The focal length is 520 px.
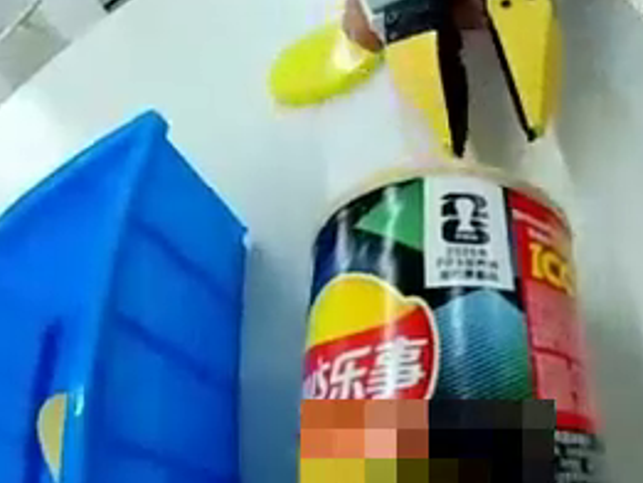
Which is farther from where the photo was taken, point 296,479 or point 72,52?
point 72,52

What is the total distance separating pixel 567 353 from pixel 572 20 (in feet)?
0.654

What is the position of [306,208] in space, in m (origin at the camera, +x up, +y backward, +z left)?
(0.014, -0.223, 0.007)

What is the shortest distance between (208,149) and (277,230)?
0.096m

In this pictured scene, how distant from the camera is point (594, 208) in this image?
158 millimetres

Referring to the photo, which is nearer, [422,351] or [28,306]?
[422,351]

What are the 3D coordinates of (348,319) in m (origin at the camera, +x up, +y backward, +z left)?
(-0.015, -0.098, -0.005)

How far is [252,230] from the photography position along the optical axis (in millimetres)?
233

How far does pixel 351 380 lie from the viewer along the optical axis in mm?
90

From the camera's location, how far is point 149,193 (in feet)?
0.549

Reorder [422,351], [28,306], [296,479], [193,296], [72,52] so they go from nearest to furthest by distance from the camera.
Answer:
[422,351], [296,479], [193,296], [28,306], [72,52]

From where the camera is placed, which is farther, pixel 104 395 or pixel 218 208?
pixel 218 208

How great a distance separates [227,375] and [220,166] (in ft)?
0.425

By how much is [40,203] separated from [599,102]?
23.6cm

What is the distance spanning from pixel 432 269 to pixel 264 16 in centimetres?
34.0

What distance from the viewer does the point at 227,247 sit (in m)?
0.211

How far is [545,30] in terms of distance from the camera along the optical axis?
151 mm

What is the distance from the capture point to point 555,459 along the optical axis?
0.250ft

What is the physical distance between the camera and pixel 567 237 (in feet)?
0.358

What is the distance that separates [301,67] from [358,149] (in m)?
0.085

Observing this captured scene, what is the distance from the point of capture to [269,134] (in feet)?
0.888

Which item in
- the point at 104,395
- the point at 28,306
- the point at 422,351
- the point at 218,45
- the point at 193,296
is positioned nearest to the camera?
the point at 422,351

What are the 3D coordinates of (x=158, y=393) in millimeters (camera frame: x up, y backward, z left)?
(-42, -144, 50)
